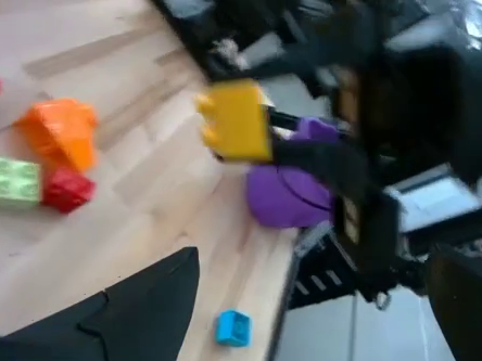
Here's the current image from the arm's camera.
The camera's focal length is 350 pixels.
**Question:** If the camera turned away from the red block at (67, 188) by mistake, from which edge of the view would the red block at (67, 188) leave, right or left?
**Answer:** Left

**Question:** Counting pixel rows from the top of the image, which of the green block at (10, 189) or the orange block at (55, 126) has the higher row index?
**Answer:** The green block

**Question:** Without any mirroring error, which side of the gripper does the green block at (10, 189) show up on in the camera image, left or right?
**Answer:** Left

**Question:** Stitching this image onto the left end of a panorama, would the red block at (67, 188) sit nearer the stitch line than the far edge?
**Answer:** No

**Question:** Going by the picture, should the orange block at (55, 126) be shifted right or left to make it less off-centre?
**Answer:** Right

